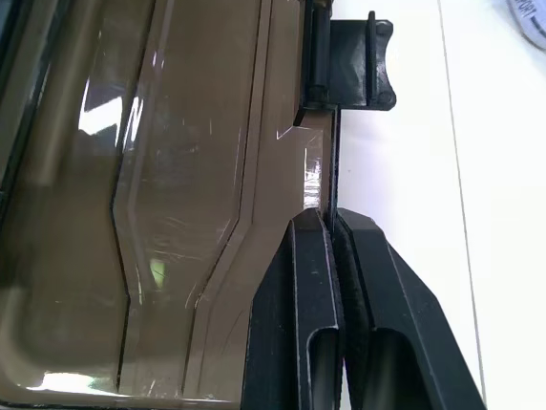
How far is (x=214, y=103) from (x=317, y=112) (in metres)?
0.037

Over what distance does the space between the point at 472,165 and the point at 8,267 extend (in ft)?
0.807

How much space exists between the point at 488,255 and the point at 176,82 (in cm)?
19.9

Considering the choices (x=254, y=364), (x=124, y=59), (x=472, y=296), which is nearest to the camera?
(x=254, y=364)

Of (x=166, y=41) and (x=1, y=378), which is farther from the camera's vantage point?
(x=166, y=41)

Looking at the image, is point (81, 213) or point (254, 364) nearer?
point (254, 364)

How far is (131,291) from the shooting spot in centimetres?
11.3

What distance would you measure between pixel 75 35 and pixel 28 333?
100mm

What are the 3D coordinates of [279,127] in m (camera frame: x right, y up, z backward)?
(0.002, 0.027, -0.131)

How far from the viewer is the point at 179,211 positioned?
4.73 inches

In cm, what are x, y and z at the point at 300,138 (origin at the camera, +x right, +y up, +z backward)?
(0.9, 2.3, -13.0)

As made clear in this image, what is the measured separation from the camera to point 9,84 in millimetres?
114

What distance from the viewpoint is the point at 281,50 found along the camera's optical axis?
142 millimetres

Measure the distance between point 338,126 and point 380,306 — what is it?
0.243 ft

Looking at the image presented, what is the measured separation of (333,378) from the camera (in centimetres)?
6.2

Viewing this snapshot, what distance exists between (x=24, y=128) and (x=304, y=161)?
90 millimetres

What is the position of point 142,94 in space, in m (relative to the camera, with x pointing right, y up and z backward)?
(-0.046, 0.039, -0.131)

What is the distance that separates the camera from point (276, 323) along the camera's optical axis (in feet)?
0.207

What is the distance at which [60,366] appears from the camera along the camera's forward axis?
0.338ft

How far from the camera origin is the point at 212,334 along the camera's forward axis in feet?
0.372

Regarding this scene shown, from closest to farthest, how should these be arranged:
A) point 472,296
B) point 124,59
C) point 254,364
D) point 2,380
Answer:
point 254,364 → point 2,380 → point 124,59 → point 472,296

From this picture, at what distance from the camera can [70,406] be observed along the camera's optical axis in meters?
0.101

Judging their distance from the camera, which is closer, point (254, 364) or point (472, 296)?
point (254, 364)
